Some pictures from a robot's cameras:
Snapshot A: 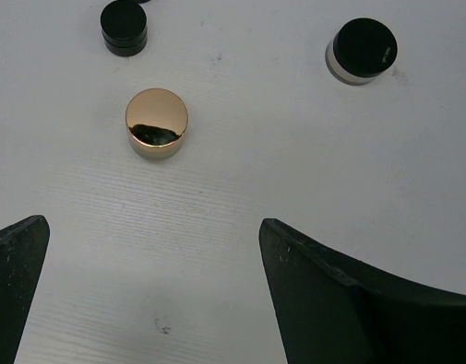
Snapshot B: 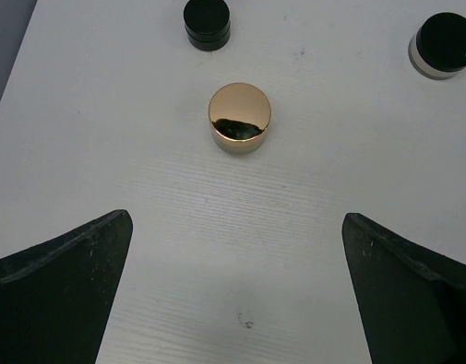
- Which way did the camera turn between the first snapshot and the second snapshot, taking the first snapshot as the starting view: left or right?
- Left.
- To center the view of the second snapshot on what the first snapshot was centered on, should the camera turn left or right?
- Right.
